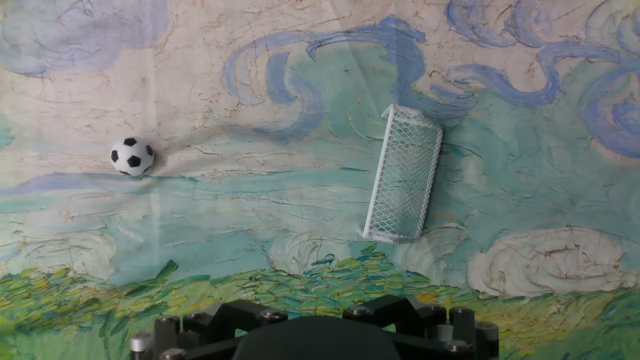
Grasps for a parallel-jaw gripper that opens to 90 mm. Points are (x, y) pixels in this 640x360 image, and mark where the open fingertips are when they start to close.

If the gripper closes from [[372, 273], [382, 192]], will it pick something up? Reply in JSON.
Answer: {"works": false, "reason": "finger_hits_object"}

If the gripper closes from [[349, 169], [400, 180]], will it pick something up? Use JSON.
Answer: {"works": true}

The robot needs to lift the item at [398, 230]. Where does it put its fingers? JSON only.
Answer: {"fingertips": [[358, 156], [454, 197]]}

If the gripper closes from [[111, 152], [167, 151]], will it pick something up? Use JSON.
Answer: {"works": true}

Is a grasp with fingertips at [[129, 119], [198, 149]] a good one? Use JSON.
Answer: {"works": false, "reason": "slips"}

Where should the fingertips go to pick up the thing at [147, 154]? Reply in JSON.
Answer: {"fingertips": [[136, 187], [142, 128]]}

